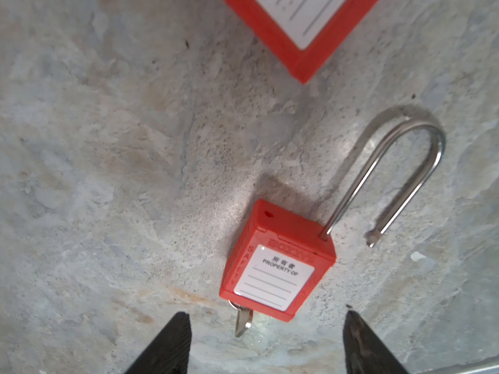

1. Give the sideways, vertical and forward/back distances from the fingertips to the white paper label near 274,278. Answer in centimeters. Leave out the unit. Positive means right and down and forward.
(0.7, -0.1, 2.1)
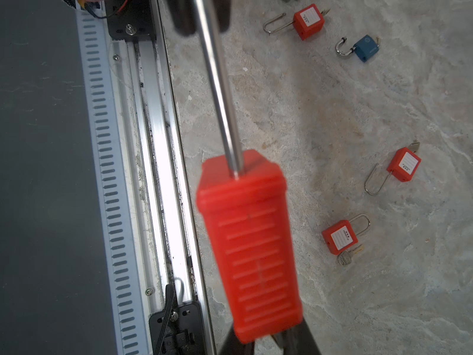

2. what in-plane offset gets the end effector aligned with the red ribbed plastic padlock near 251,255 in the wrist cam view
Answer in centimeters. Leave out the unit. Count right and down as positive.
(-0.3, -4.6)
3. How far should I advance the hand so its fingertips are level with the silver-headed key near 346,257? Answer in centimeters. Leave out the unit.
19.8
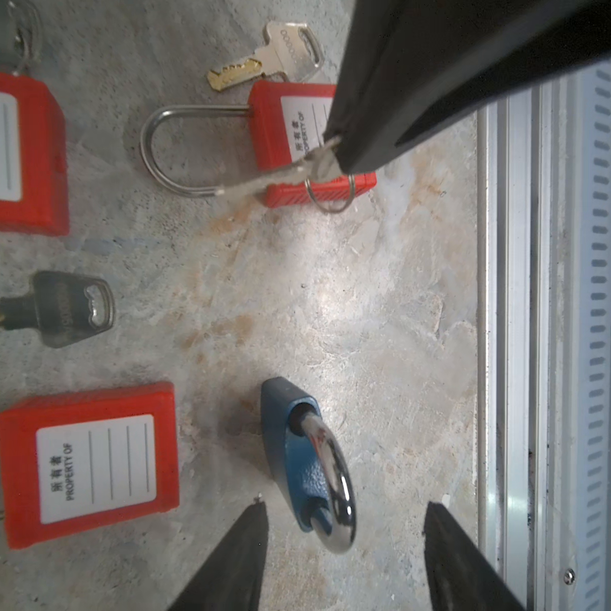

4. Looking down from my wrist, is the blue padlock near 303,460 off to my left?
yep
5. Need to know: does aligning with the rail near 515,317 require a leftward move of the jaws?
nope
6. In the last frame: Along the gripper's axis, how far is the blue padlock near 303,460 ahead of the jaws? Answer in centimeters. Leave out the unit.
2.5
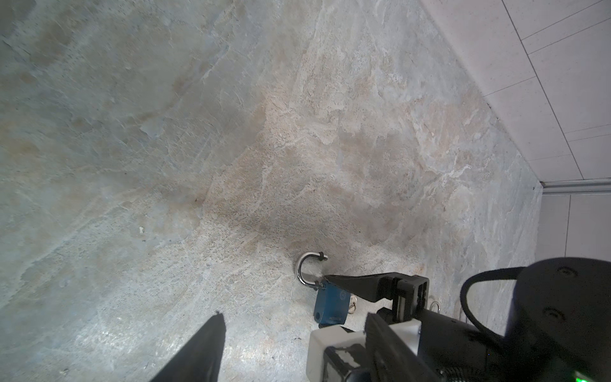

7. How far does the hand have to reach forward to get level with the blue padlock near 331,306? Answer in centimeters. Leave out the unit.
10.8
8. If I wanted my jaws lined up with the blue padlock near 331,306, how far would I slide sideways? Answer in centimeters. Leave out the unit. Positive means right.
4.4
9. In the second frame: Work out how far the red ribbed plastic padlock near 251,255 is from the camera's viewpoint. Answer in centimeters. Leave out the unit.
5.8
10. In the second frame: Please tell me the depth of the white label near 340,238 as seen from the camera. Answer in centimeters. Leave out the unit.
32.9
